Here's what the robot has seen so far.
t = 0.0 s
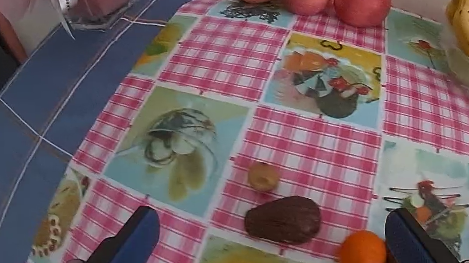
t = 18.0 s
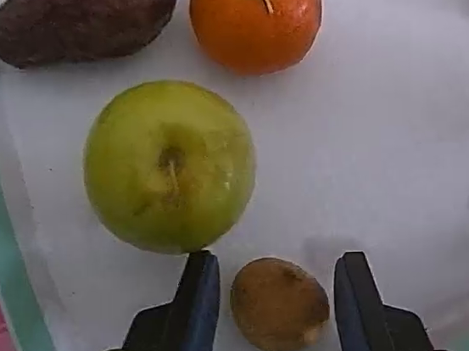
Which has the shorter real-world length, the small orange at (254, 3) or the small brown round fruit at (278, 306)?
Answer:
small brown round fruit
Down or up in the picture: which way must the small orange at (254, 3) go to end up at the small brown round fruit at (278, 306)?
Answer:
down
